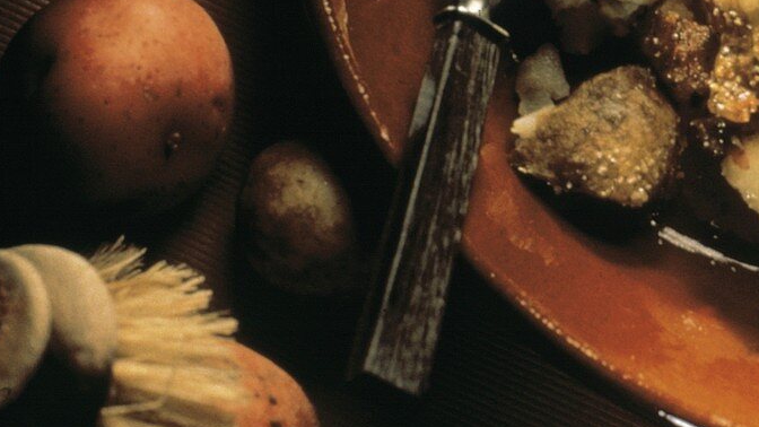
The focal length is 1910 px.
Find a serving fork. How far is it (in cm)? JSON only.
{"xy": [461, 61], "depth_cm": 48.0}
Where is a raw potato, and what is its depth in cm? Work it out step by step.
Location: (115, 98)
Opposite edges: (18, 183), (209, 16)
Size in pixels = √((209 − 18)² + (183 − 16)²) = 254 px
Physical size ≈ 6.2 cm
Depth = focal length × physical size ÷ size in pixels = 1910 × 6.2 ÷ 254 = 46.6 cm
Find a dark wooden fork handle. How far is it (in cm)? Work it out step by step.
Location: (427, 203)
Opposite edges: (390, 383), (476, 17)
Size in pixels = √((476 − 390)² + (383 − 17)²) = 376 px
Physical size ≈ 9.1 cm
Depth = focal length × physical size ÷ size in pixels = 1910 × 9.1 ÷ 376 = 46.2 cm
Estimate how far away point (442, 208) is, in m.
0.47
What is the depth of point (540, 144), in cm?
50.2
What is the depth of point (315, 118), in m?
0.52
